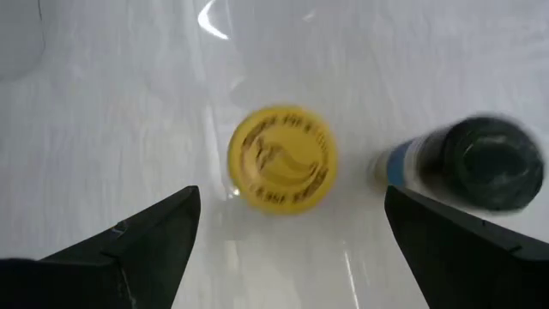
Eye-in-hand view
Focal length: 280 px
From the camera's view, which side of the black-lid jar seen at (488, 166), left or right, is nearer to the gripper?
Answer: Left.
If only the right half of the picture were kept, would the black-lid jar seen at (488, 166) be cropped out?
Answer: No.
